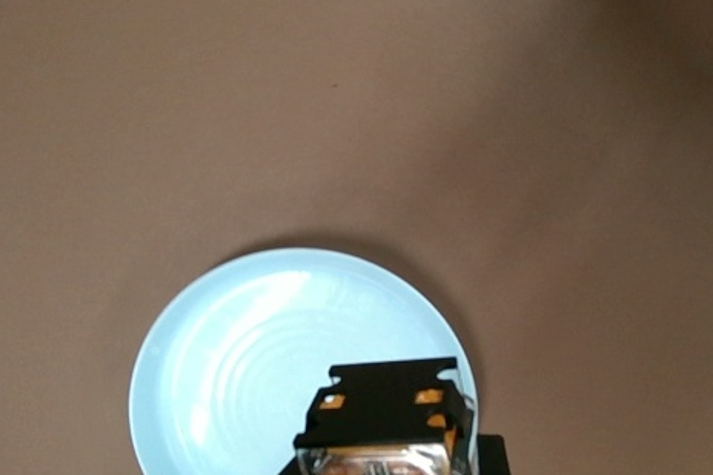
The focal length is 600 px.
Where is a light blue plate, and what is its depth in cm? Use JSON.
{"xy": [234, 360], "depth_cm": 32.2}
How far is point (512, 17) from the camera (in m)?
0.309
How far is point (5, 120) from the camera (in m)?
0.302
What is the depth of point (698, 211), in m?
0.333
